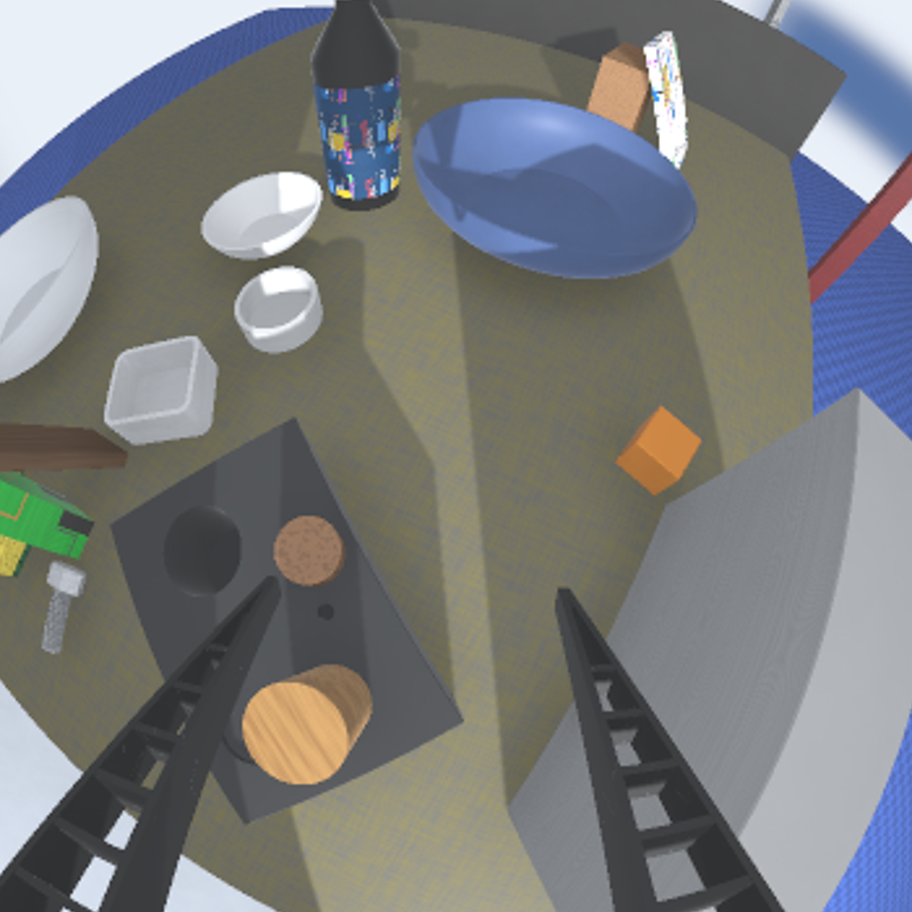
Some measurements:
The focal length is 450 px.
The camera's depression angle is 69 degrees.
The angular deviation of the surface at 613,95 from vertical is 0 degrees.
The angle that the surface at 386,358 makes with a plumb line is 90 degrees.
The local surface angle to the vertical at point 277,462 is 90 degrees.
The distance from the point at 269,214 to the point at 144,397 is 7.9 inches.
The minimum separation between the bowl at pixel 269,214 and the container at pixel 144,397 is 3.2 inches.
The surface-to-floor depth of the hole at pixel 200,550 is 2.1 inches.
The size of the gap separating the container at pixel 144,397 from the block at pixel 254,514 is 2.3 inches.
